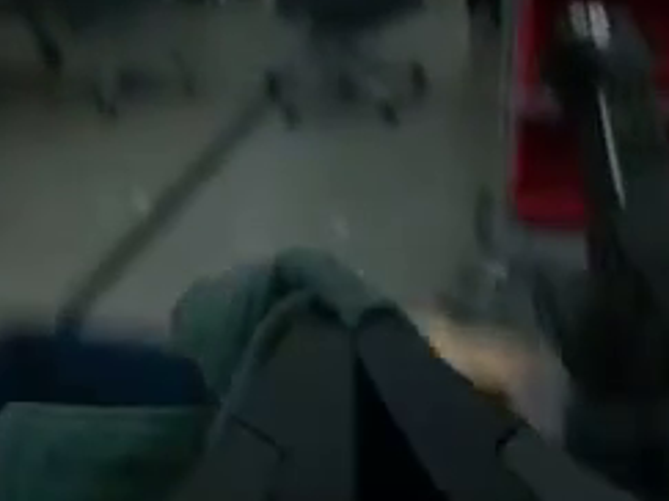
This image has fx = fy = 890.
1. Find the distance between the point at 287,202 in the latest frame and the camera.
approximately 2.82 m
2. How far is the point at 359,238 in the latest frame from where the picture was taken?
approximately 2.62 m
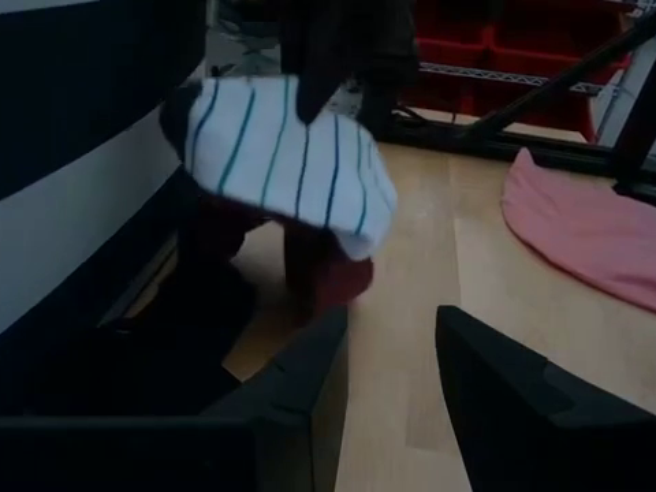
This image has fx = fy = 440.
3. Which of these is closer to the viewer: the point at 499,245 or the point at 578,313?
the point at 578,313
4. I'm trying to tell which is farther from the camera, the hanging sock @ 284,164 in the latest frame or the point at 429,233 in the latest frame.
the point at 429,233 in the latest frame
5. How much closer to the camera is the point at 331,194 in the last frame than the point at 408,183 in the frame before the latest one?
2.65 m
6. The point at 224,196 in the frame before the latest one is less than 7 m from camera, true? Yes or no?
yes
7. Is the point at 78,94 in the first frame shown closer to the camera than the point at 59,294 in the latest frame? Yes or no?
no
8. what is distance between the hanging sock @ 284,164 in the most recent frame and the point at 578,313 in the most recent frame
approximately 0.29 m
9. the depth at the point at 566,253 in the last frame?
approximately 0.44 m
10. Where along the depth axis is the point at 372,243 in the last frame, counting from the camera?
approximately 0.25 m
